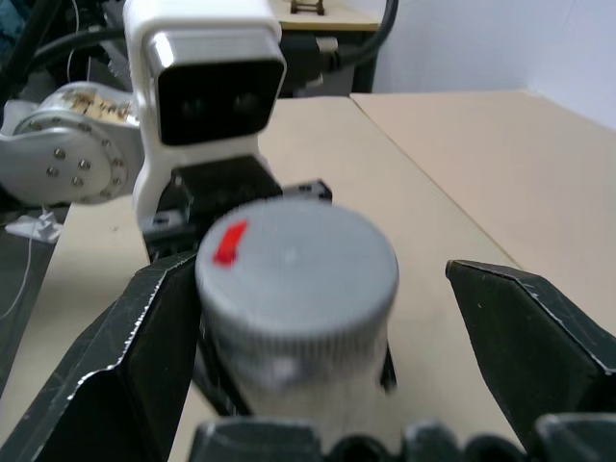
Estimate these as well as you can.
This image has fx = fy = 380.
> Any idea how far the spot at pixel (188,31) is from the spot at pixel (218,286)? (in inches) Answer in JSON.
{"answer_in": 3}
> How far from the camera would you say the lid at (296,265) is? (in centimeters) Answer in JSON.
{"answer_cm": 9}
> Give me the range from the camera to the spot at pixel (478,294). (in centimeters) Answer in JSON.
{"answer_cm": 9}
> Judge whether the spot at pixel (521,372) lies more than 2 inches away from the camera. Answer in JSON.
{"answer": true}
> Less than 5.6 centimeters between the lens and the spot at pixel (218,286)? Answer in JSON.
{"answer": false}
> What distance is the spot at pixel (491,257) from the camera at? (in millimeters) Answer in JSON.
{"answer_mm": 350}
